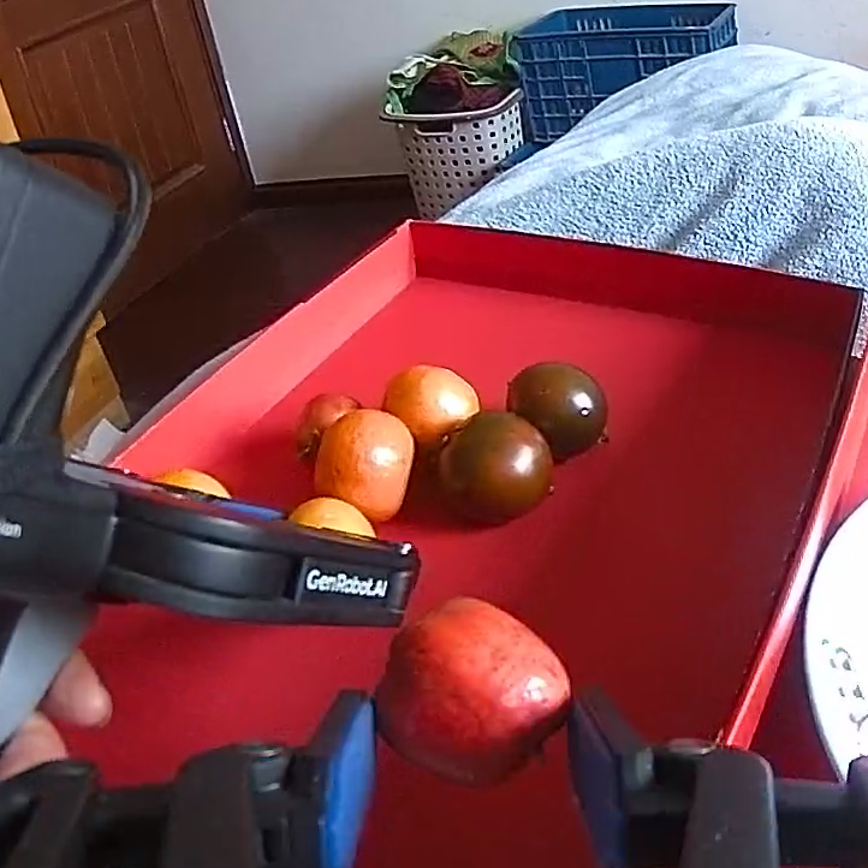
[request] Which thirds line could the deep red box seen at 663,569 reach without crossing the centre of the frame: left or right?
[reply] right
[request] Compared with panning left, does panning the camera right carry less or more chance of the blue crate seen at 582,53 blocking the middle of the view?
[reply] more
